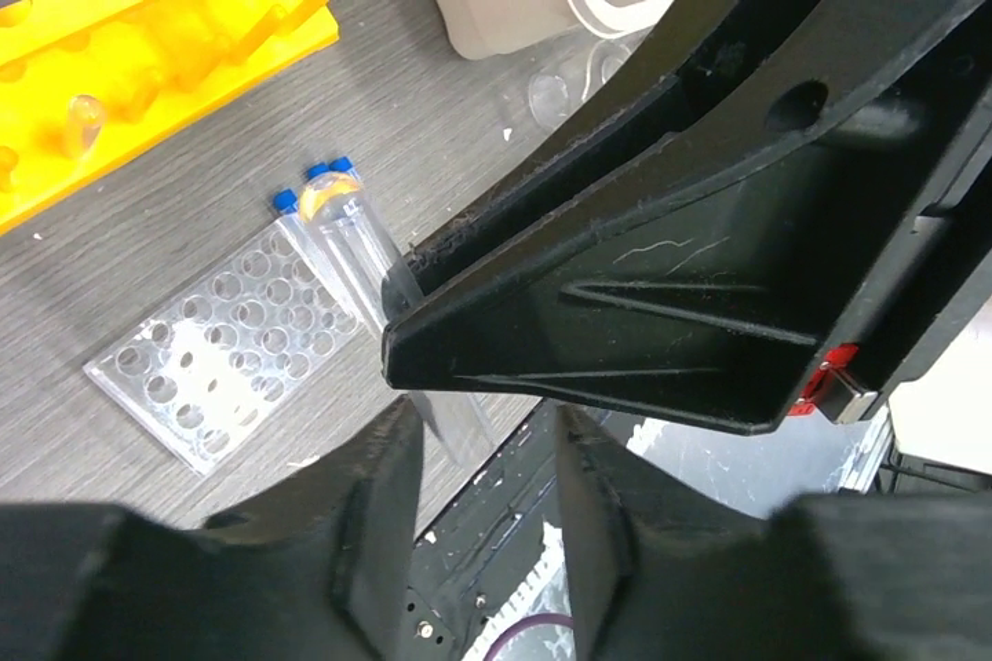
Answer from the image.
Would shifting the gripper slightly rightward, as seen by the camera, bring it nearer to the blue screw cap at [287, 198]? no
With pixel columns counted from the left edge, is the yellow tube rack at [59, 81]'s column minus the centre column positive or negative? negative
